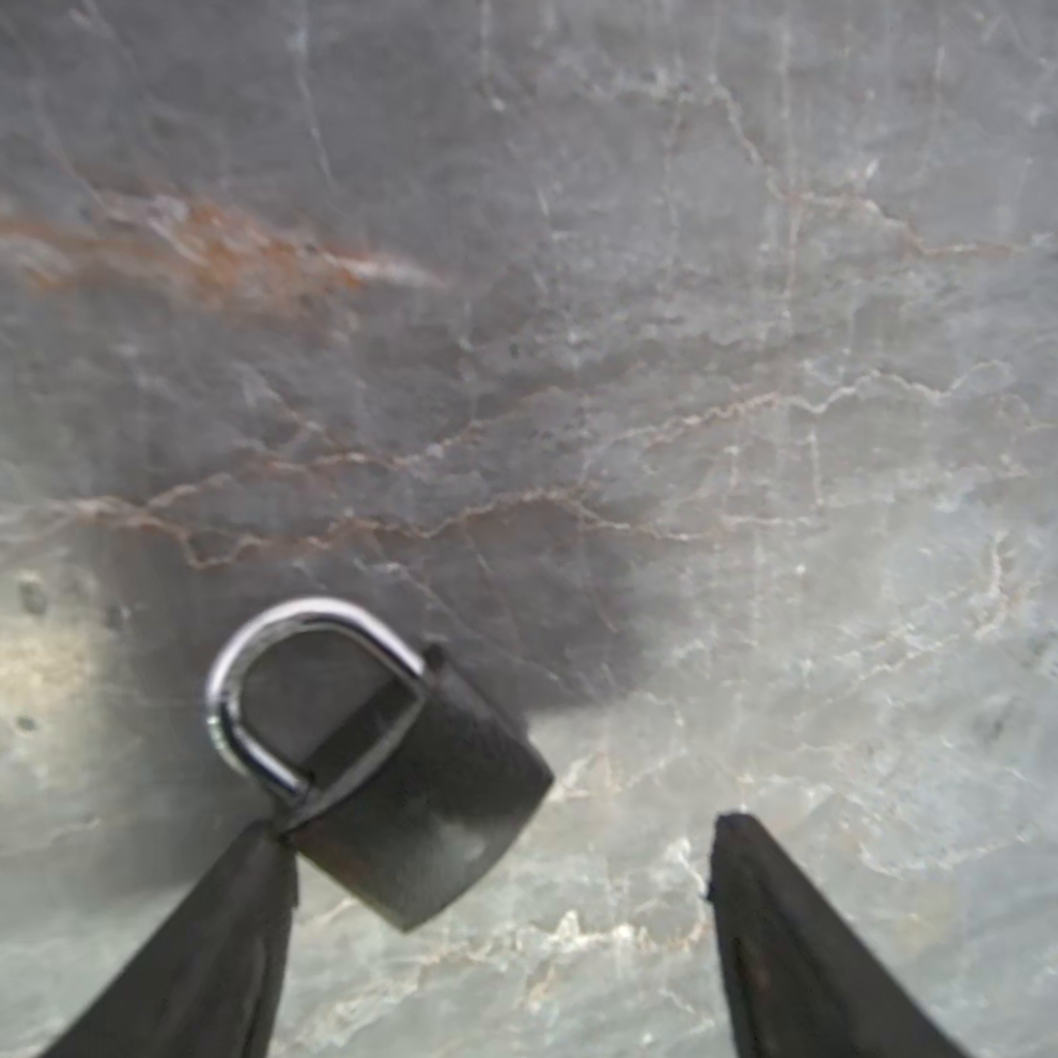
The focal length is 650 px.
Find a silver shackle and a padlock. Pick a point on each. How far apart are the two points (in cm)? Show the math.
Silver shackle: pixel (307, 614), depth ≈ 9.2 cm
Padlock: pixel (417, 793), depth ≈ 9.0 cm
Gap across the image ≈ 2.7 cm
Depth gap = 9.2 - 9.0 = 0.2 cm
Straight-line distance = sqrt(gap across the image^2 + depth gap^2) = sqrt(2.7^2 + 0.2^2) = 2.7 cm
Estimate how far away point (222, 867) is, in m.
0.08
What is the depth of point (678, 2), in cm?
8.6
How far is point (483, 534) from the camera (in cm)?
9.8
